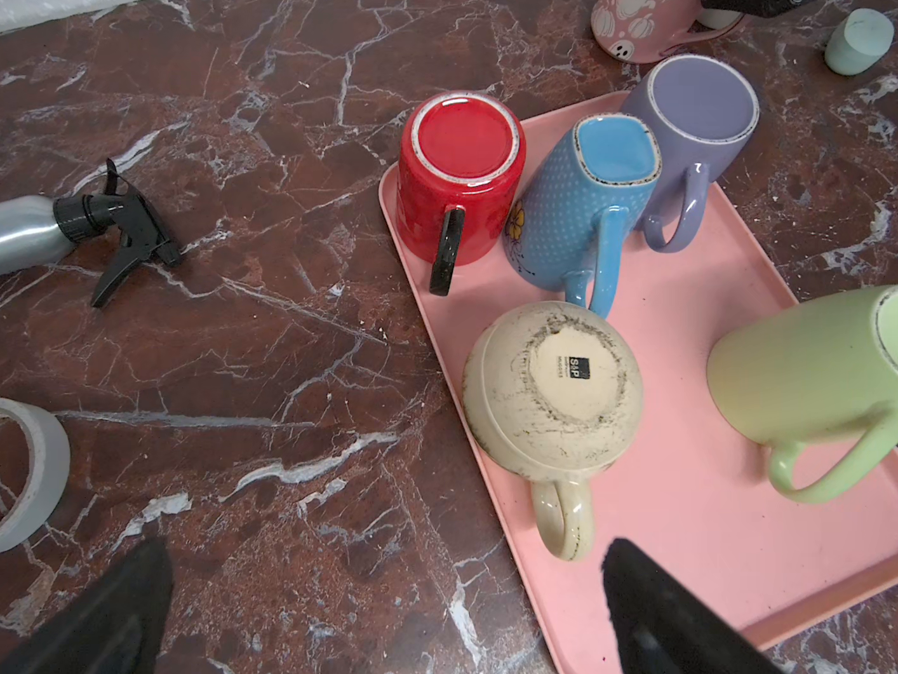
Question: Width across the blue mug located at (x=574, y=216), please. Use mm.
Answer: About 69 mm, judging by the image.

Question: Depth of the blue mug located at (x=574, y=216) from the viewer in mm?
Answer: 265 mm from the camera.

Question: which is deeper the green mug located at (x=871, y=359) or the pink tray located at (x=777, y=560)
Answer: The pink tray is further away.

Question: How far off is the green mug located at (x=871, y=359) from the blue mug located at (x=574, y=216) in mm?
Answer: I get 160 mm.

